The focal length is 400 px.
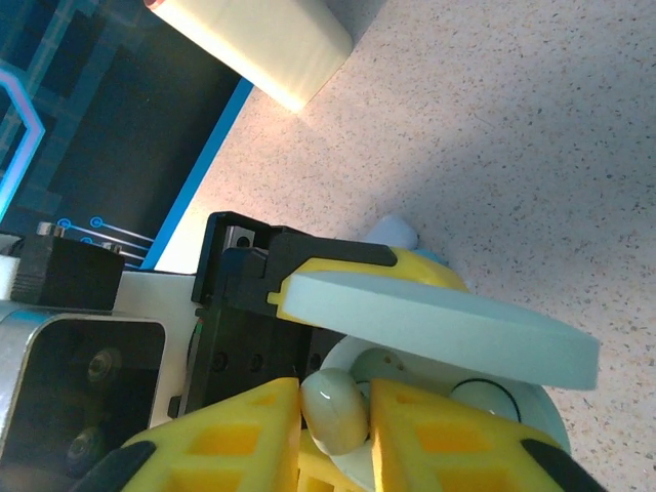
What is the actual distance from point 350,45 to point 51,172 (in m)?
0.447

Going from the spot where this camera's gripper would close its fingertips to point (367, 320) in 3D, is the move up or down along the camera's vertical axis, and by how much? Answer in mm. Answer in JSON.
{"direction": "up", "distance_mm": 23}

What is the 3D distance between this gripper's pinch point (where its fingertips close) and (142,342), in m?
0.051

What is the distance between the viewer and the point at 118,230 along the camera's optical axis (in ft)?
2.144

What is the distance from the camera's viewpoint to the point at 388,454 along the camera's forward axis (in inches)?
2.65

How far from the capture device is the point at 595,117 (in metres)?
0.296

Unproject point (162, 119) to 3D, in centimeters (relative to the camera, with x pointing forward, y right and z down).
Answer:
(62.4, -26.1, -20.5)

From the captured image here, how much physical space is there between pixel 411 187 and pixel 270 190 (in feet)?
0.669

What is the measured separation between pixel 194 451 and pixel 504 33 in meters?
0.420

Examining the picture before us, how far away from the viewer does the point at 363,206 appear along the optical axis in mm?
410

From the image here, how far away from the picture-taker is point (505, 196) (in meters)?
0.321

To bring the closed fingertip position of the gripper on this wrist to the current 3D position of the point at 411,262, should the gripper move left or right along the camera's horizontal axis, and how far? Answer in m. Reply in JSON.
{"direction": "right", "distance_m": 0.021}

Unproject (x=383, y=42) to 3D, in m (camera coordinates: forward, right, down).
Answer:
(0.462, 0.063, -0.240)

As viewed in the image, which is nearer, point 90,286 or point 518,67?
point 90,286

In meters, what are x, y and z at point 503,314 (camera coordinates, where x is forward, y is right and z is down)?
(0.063, 0.027, 0.010)

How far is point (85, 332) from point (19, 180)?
59.9 centimetres

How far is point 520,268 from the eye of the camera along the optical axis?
29.8cm

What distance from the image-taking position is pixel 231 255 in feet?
0.431

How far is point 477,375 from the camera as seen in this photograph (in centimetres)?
8.8

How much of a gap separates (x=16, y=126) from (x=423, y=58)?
1.693ft

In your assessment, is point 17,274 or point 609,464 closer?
point 17,274

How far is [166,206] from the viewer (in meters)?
0.688

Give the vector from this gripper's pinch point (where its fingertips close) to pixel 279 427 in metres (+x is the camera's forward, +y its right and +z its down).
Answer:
(-0.025, -0.010, -0.005)

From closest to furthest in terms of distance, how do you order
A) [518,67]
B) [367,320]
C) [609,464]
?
[367,320] < [609,464] < [518,67]

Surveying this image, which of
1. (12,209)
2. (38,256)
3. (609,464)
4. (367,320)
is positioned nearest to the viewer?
(367,320)

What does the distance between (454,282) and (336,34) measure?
45.0cm

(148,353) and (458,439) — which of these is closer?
(458,439)
